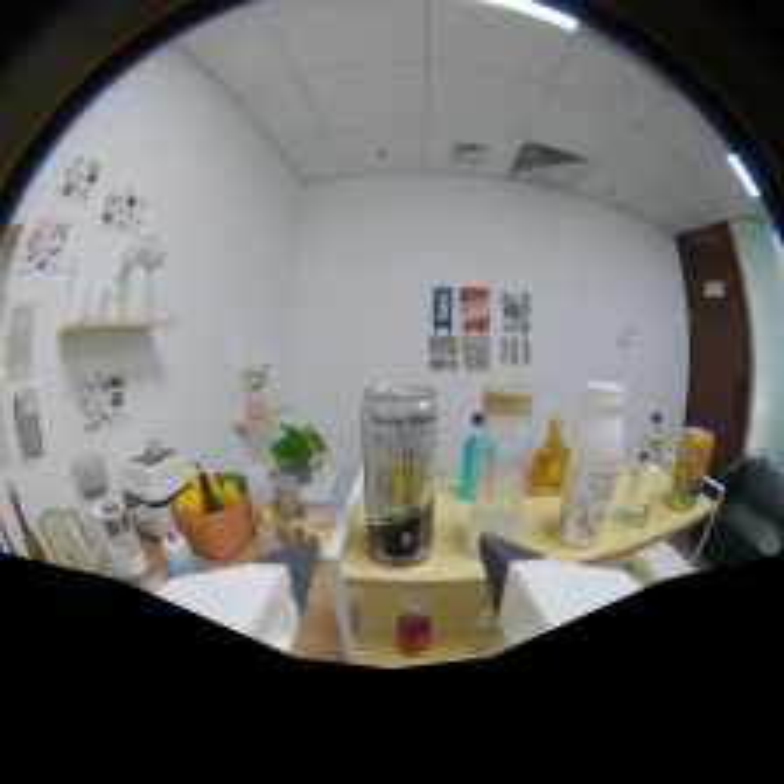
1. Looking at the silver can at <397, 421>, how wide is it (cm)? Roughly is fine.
5 centimetres
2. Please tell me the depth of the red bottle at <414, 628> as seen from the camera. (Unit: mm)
251 millimetres
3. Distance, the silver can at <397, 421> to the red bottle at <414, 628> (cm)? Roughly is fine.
24 centimetres
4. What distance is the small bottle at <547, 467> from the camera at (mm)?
322 millimetres
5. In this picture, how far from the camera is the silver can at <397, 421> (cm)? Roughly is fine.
20 centimetres
